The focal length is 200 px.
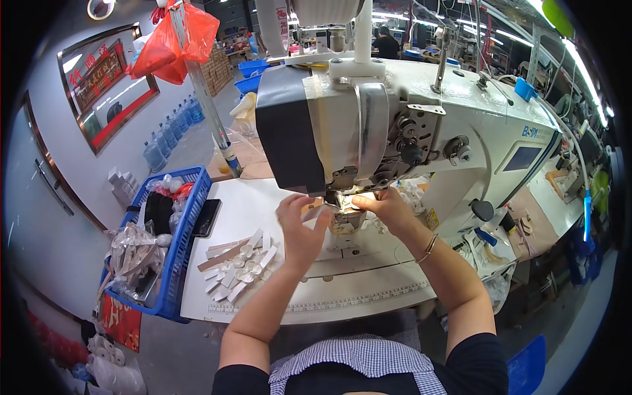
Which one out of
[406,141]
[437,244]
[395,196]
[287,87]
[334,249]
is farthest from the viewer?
[334,249]

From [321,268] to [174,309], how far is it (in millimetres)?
462

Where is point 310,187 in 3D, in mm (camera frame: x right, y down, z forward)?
(-5, -14, 244)

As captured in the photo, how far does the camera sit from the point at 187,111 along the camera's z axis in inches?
111.53

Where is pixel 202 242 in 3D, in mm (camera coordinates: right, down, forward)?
(-353, 136, 559)

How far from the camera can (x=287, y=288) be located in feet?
1.078

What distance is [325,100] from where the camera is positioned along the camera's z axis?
0.507 feet

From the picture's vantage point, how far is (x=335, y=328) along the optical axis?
50.3 cm

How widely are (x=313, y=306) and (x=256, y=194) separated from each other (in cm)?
45.1

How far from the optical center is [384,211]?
31.5 cm

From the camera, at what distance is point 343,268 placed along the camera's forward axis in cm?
47.1

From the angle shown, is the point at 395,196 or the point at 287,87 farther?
the point at 395,196

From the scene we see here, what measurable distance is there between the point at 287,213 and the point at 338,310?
0.255 meters

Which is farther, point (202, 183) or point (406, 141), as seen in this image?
point (202, 183)

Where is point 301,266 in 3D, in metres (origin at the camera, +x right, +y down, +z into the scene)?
(-0.022, 0.116, 0.334)

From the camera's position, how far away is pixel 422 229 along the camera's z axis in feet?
0.979

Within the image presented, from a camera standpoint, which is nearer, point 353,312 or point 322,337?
point 353,312

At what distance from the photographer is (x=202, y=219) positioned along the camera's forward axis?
0.616 meters

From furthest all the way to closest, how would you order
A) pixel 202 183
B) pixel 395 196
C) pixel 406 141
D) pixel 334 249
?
pixel 202 183, pixel 334 249, pixel 395 196, pixel 406 141

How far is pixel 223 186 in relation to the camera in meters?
0.726

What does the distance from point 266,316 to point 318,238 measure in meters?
0.171

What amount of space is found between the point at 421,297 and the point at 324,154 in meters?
0.425

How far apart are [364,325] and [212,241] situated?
1.729 ft
